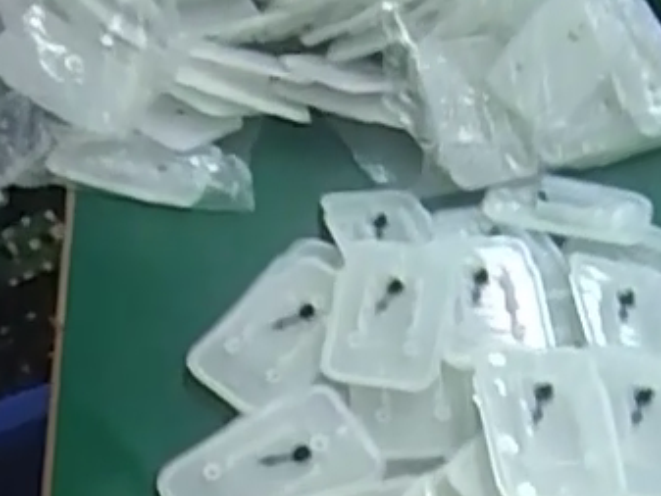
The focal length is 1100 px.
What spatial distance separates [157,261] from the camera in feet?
1.450

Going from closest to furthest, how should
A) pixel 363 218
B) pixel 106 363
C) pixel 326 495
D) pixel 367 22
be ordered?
pixel 326 495 < pixel 106 363 < pixel 363 218 < pixel 367 22

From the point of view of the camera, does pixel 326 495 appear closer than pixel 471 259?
Yes

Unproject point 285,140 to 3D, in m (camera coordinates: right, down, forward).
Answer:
(-0.020, -0.047, 0.483)

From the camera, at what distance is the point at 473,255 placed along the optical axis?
42.3 centimetres

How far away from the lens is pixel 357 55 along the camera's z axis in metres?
0.499

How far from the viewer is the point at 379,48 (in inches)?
19.54

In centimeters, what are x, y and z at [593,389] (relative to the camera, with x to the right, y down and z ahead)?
(8.9, 4.8, 36.8)

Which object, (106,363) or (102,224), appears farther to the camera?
(102,224)

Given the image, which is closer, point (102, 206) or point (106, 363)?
point (106, 363)

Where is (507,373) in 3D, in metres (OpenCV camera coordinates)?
(0.060, 0.043, 0.369)

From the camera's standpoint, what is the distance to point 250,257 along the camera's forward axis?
43.8 cm

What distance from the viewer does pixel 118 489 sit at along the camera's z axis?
0.365 metres

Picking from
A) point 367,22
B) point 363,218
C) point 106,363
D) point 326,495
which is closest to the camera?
point 326,495

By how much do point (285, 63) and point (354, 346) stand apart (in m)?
0.152

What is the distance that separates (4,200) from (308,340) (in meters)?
0.280

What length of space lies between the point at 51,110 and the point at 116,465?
0.537 feet

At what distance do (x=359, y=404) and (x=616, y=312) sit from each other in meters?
0.107

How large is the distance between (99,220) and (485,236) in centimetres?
15.9

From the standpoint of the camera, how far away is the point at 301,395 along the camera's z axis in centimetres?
38.2

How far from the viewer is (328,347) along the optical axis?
1.290 feet

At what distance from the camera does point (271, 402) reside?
38.2cm

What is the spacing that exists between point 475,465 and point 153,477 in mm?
108
